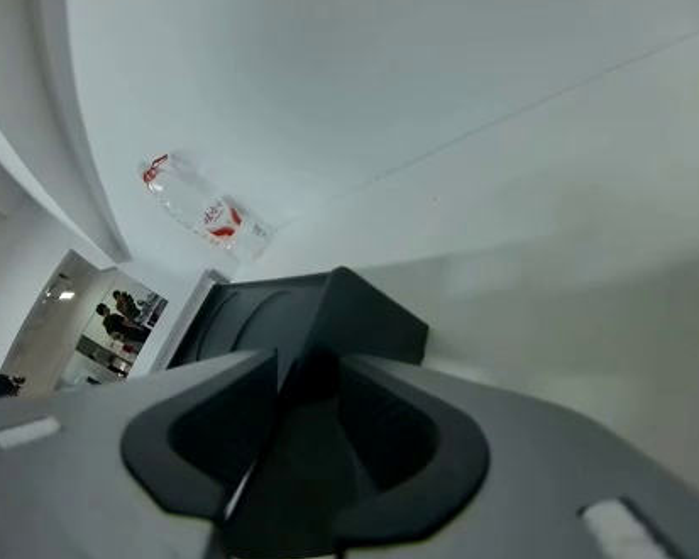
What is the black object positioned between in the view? The black object is between the gripper's two fingers and the clear plastic bottle.
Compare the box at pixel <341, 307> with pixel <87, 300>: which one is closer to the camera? the box at pixel <341, 307>
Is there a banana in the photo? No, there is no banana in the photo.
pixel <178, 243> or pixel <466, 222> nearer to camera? pixel <466, 222>
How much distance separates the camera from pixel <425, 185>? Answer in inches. 9.5 inches
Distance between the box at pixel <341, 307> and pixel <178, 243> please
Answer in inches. 39.4 inches
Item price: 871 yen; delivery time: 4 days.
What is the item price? The item price is 871 yen.
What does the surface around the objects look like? A smooth, plain white surface
